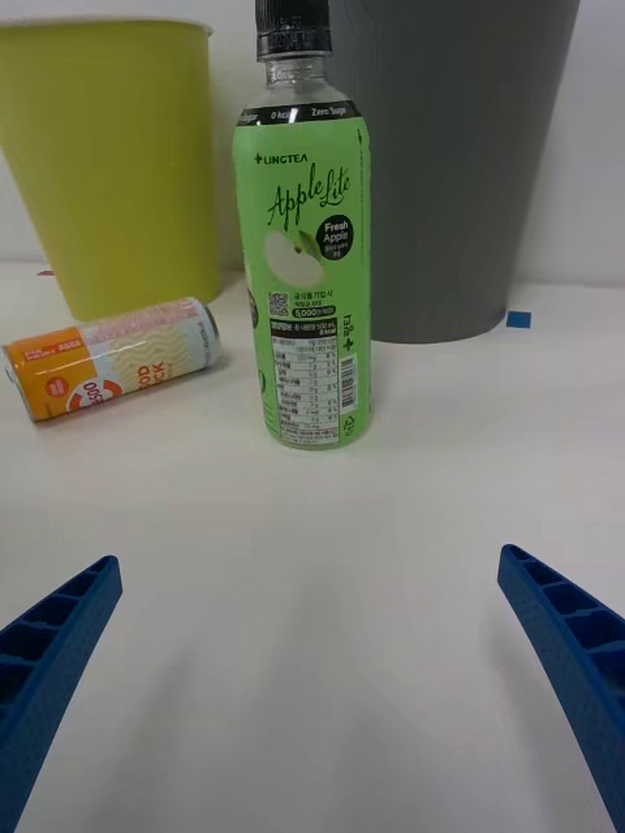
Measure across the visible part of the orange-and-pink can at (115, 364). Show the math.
Real span: about 5.1 cm
Edges: (102, 320), (125, 394)
Span in pixels = sqrt((125 - 102)^2 + (394 - 320)^2) = 77 px
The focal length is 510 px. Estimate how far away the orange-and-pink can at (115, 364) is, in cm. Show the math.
Distance from the camera = focal length * real span / span in pixels = 510 * 5.1 / 77 = 33.8 cm
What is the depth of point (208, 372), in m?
0.38
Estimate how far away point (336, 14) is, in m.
0.29
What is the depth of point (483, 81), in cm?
29.7
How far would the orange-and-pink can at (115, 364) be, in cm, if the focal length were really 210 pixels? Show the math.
Distance from the camera = focal length * real span / span in pixels = 210 * 5.1 / 77 = 13.9 cm
